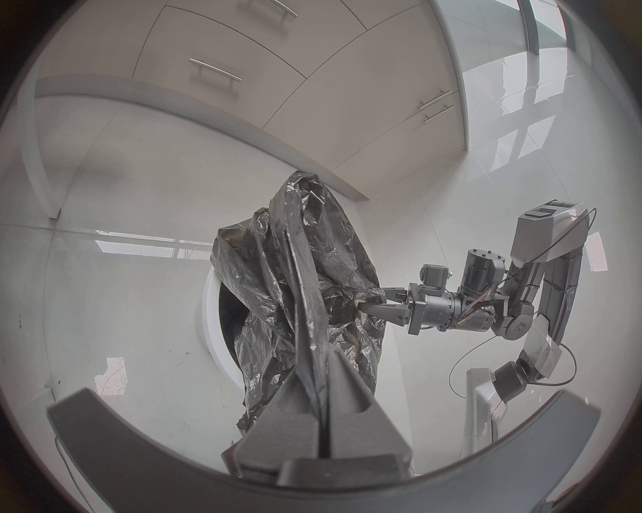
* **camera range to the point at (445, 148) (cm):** 68.3
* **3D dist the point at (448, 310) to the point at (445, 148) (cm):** 92.0
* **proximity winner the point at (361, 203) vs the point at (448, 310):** point at (448, 310)
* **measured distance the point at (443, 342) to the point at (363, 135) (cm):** 102.4
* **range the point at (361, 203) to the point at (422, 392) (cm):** 121.9
